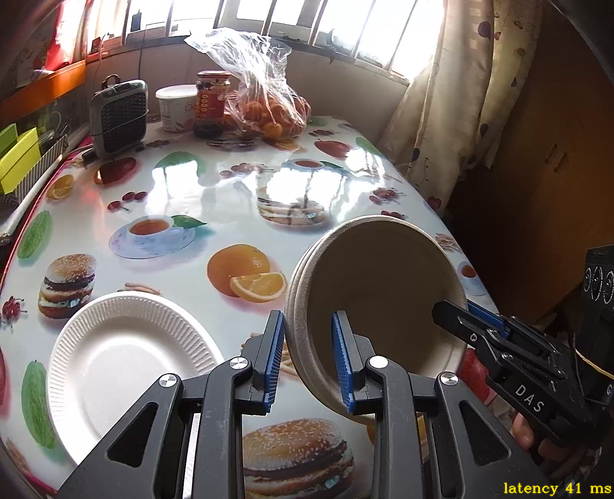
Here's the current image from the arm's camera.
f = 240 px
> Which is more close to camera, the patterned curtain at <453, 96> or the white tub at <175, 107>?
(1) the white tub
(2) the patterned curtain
(1) the white tub
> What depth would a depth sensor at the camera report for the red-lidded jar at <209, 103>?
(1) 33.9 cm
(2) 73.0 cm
(1) 33.9 cm
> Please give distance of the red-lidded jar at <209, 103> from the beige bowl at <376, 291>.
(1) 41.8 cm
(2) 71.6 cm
(1) 41.8 cm
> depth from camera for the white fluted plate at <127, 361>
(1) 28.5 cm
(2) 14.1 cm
(2) 14.1 cm
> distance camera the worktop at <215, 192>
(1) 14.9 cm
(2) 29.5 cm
(2) 29.5 cm
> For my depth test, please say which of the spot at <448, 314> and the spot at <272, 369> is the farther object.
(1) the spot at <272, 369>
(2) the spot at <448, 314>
(2) the spot at <448, 314>
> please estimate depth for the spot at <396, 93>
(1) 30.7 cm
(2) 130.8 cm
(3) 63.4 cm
(3) 63.4 cm
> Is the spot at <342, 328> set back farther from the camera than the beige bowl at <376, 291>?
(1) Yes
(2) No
(2) No
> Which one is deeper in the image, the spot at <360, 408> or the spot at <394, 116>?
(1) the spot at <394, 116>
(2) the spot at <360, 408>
(1) the spot at <394, 116>
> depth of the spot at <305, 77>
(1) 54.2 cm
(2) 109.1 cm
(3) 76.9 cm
(1) 54.2 cm
